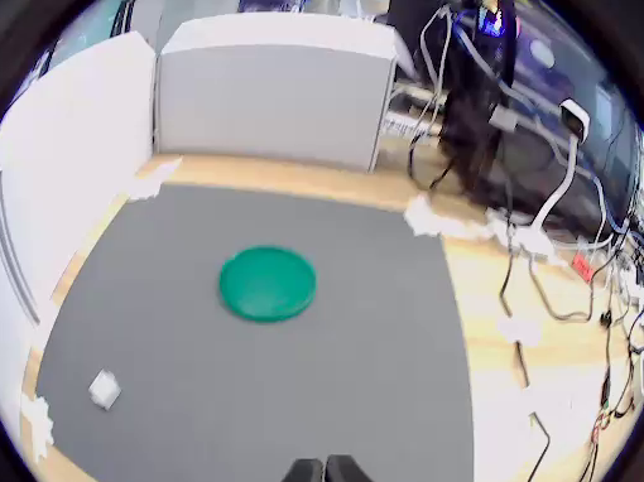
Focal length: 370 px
**Taking image rows numbered from the bottom, is the row of the green lid minus the row of the white terminal positive or negative?**
positive

**Is it correct to say that the white terminal sits farther from the camera than the green lid?**
no

**If a robot asked for the item further left, in the camera's view, chose wrongly, which did it take, the white terminal or the green lid?**
the green lid

**If the arm must grab whichever item is horizontally nearer the right edge of the image, which does it take, the green lid or the white terminal?**
the green lid

**If the rule is 'grab the green lid unless it is farther from the camera than the white terminal', should the green lid be grabbed?**
no

